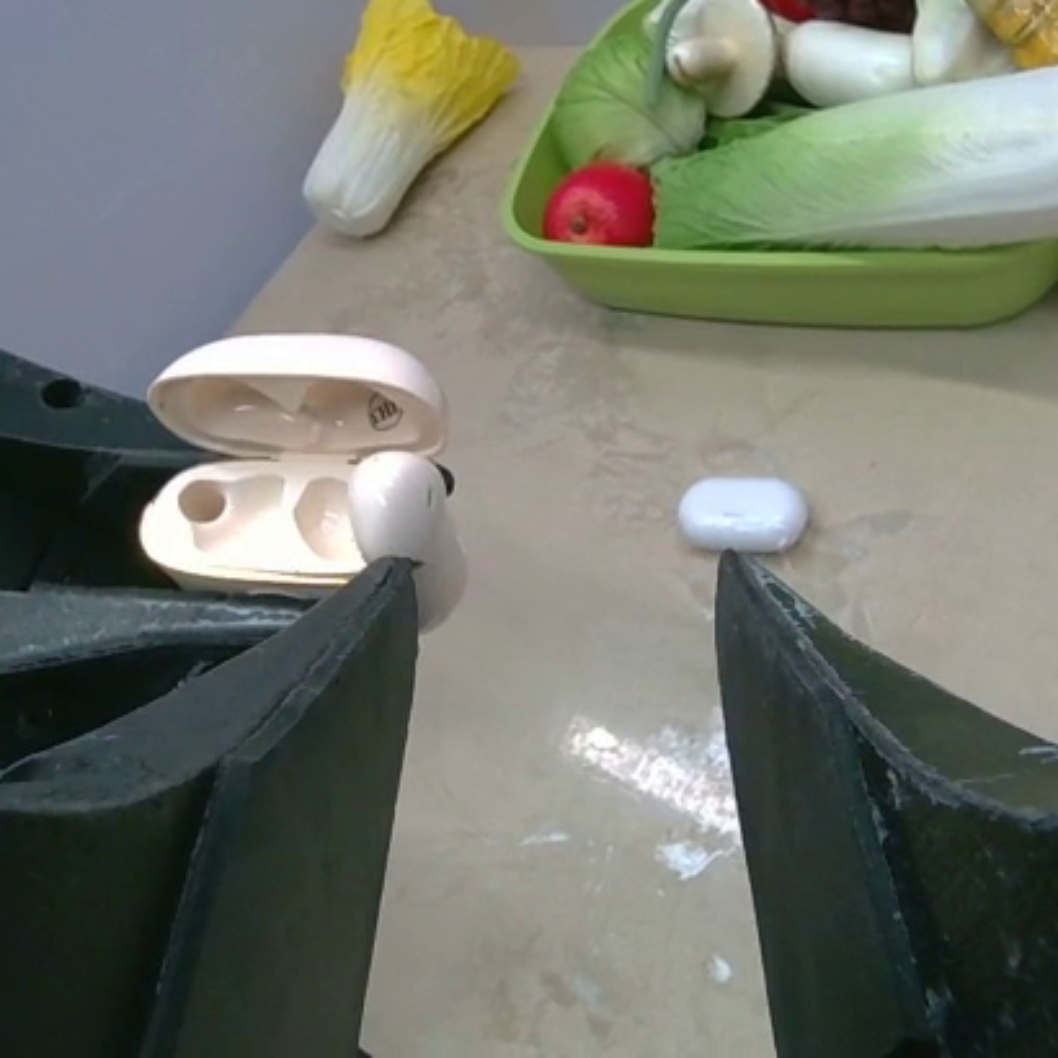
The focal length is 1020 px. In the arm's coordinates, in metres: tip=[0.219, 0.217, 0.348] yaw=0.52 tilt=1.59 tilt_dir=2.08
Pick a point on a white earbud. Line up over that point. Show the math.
White earbud: at (398, 491)
Going straight down, the gripper lands at: (906, 1032)
Error right in the picture: about -0.020 m
Error up in the picture: about 0.013 m
Picture right, in the arm's axes = (cos(yaw), sin(yaw)) = (cos(0.52), sin(0.52)) = (0.868, 0.497)
Picture up, in the arm's axes = (-sin(yaw), cos(yaw)) = (-0.497, 0.868)
Move = error right * picture right + error up * picture up = -0.020 * (0.868, 0.497) + 0.013 * (-0.497, 0.868) = (-0.024, 0.001) m
Goal = tip + move = (0.219, 0.217) + (-0.024, 0.001) = (0.195, 0.218) m
Length of the move = sqrt((-0.024)^2 + 0.001^2) = 0.024 m
Lined up already (within 0.02 m)? 0.024 >= 0.02, so no
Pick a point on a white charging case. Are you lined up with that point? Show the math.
White charging case: at (300, 406)
Going straight down, the gripper lands at: (906, 1032)
Error right in the picture: about -0.039 m
Error up in the picture: about 0.033 m
Picture right, in the arm's axes = (cos(yaw), sin(yaw)) = (cos(0.52), sin(0.52)) = (0.868, 0.497)
Picture up, in the arm's axes = (-sin(yaw), cos(yaw)) = (-0.497, 0.868)
Move = error right * picture right + error up * picture up = -0.039 * (0.868, 0.497) + 0.033 * (-0.497, 0.868) = (-0.050, 0.009) m
Goal = tip + move = (0.219, 0.217) + (-0.050, 0.009) = (0.169, 0.226) m
Length of the move = sqrt((-0.050)^2 + 0.009^2) = 0.051 m
Lined up (within 0.02 m)? 0.051 >= 0.02, so no
